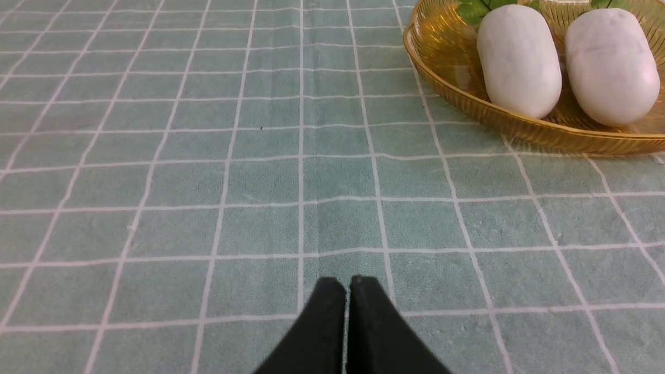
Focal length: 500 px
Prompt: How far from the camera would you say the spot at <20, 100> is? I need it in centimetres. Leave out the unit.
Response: 38

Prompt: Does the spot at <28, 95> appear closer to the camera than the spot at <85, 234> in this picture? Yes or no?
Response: No.

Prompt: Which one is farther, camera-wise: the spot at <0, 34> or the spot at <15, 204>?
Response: spot at <0, 34>

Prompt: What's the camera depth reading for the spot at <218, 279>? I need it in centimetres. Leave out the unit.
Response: 26

